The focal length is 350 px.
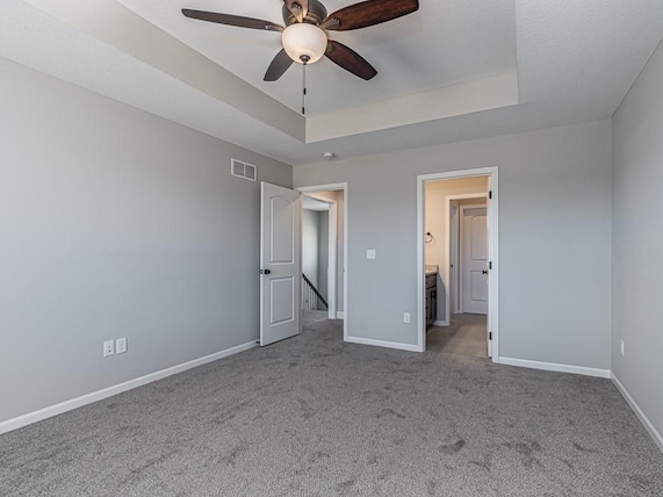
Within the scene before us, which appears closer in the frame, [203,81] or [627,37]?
[627,37]

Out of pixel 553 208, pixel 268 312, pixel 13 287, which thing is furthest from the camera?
pixel 268 312

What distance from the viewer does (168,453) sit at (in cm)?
207

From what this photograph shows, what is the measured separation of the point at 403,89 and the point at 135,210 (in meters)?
2.64

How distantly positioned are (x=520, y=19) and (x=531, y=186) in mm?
2030

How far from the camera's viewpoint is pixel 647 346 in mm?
2255

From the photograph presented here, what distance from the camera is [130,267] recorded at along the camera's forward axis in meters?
3.07

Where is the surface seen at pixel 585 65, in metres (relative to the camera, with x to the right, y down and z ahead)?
(1.72, -1.23, 2.32)

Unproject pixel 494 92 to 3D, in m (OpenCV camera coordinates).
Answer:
(1.40, -1.35, 3.00)

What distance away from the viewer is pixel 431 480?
1777 mm

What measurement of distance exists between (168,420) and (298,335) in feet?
8.56

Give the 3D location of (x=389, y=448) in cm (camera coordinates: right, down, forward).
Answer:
(35, 118, 208)

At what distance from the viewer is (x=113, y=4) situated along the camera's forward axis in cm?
220

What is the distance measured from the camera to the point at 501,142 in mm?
3698

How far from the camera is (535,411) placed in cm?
251

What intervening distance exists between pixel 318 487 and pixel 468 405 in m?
1.42

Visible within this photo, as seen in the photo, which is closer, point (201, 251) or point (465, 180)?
point (201, 251)

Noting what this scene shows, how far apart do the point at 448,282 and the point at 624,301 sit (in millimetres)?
2857

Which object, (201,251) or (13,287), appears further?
(201,251)

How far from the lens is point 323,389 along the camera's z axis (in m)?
3.01

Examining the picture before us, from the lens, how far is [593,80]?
2508mm

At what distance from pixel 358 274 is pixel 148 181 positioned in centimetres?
258

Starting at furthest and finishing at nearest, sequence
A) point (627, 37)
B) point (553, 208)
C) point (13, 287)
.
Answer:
point (553, 208)
point (13, 287)
point (627, 37)
